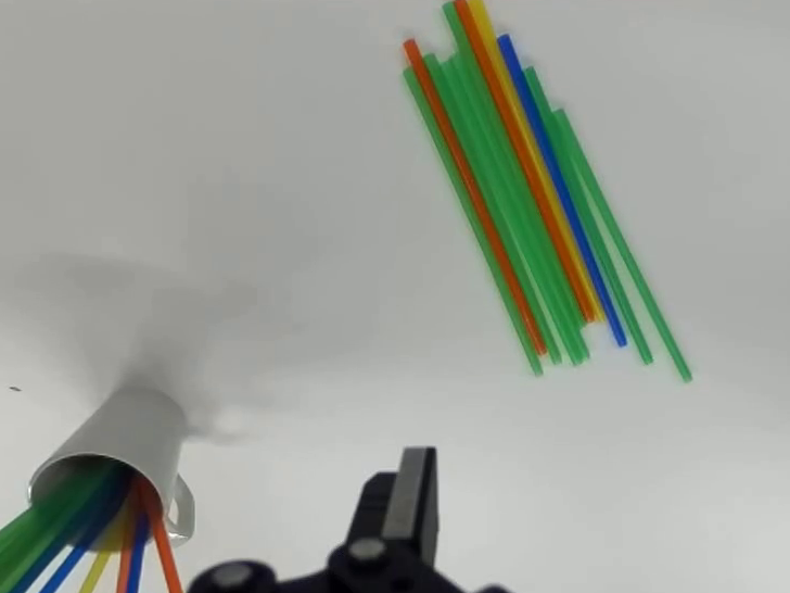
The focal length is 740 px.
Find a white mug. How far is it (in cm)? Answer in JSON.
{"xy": [131, 433], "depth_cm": 51.3}
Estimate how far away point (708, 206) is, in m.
0.551
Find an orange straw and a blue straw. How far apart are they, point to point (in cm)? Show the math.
Orange straw: pixel (410, 45), depth ≈ 47.8 cm
Blue straw: pixel (507, 45), depth ≈ 48.4 cm
Difference in the image plane ≈ 6.2 cm
Depth difference = 48.4 − 47.8 = 0.6 cm
Straight-line distance = √(difference in the image plane² + depth difference²) = √(6.2² + 0.6²) = 6.2 cm
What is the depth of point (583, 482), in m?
0.663
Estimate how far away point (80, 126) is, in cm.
48.2
